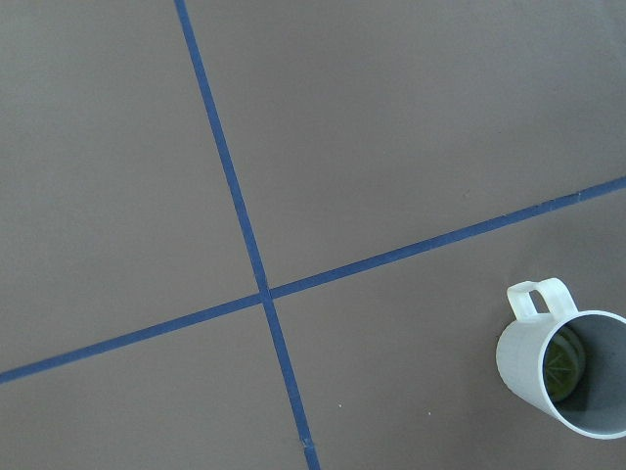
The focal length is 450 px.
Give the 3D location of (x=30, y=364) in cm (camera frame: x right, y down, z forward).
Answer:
(-26.4, 11.9, 42.4)

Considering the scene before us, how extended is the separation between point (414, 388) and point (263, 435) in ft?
0.459

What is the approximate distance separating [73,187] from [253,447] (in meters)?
0.302

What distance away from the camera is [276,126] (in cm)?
44.8

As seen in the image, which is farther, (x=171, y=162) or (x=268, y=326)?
(x=171, y=162)

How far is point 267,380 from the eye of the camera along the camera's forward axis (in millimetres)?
411

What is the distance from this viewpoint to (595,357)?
382 millimetres

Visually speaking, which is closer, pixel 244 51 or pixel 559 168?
pixel 559 168

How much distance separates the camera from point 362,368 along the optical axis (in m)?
0.409

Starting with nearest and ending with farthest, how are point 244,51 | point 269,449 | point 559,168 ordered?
point 269,449 → point 559,168 → point 244,51

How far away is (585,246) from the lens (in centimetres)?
41.6

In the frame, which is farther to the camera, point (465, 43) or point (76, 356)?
point (465, 43)

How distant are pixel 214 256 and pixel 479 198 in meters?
0.255

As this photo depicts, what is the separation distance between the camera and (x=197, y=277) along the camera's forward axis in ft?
1.407

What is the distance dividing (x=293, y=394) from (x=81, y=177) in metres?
0.294

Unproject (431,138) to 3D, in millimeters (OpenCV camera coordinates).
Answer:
(114, -95, 438)

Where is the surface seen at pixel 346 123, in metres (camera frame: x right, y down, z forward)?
(0.033, -0.111, 0.445)

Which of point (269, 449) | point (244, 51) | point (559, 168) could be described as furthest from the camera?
point (244, 51)

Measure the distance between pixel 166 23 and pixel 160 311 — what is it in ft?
0.973

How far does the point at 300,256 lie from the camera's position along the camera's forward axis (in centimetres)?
42.7

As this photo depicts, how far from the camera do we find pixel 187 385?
1.358 feet

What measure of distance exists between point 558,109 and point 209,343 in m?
0.398

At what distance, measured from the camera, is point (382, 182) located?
43.4 cm
